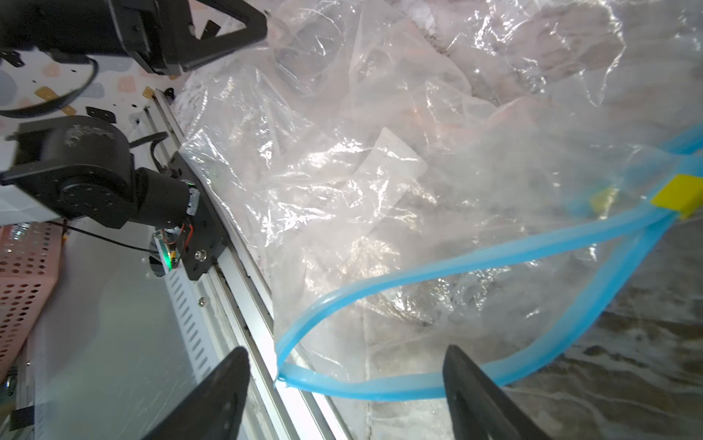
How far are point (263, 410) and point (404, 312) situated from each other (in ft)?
0.512

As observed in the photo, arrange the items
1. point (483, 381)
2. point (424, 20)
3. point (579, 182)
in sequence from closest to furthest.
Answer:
point (483, 381) < point (579, 182) < point (424, 20)

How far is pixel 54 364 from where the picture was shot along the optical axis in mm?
430

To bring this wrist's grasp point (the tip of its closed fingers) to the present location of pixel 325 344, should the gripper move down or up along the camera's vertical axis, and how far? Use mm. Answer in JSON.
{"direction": "down", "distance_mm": 50}

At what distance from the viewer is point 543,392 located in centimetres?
14.4

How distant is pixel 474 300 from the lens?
16.9 cm

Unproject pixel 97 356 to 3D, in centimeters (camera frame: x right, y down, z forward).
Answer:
(-37.7, 19.4, 37.2)

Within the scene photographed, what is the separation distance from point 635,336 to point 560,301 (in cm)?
3.3

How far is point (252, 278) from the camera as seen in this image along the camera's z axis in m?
0.266

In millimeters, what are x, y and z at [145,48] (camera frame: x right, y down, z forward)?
(-136, -107, 166)

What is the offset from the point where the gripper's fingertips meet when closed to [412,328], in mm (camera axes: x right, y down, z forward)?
(49, 26, 89)

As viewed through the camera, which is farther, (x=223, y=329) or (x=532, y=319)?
(x=223, y=329)

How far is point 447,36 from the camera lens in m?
0.224

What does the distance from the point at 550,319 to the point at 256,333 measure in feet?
0.789

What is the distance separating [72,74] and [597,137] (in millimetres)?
707

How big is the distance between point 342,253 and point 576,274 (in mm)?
161

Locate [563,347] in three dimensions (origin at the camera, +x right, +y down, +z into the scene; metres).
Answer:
(0.121, 0.067, 0.136)

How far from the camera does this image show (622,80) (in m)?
0.159

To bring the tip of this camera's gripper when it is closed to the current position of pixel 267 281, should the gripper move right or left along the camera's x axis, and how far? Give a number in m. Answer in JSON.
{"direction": "left", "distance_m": 0.082}

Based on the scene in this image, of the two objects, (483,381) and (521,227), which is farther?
(521,227)

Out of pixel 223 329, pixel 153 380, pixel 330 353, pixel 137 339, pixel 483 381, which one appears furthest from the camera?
pixel 137 339

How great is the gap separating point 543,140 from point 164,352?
1.424 ft

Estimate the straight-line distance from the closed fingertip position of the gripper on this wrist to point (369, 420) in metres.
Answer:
0.126

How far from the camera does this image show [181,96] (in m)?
0.441

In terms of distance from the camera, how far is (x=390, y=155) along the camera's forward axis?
22.1cm

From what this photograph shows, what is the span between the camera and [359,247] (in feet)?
0.709

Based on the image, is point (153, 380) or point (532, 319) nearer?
point (532, 319)
